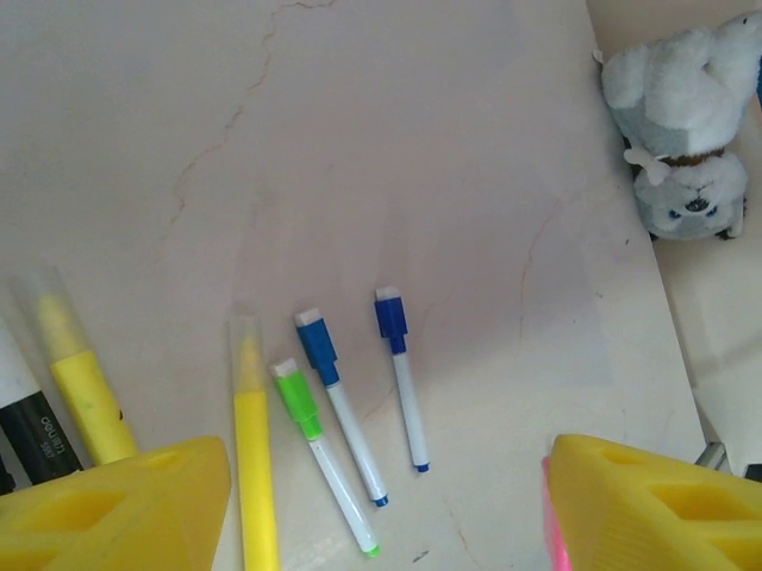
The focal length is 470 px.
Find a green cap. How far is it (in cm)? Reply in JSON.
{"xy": [292, 386], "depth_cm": 23.0}
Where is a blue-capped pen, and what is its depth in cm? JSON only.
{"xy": [311, 326], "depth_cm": 24.3}
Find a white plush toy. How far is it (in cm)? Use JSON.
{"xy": [697, 202], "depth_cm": 49.7}
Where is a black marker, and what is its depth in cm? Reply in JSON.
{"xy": [30, 425], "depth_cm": 16.2}
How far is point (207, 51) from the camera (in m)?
0.245
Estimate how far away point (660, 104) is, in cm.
48.8
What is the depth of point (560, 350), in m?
0.403
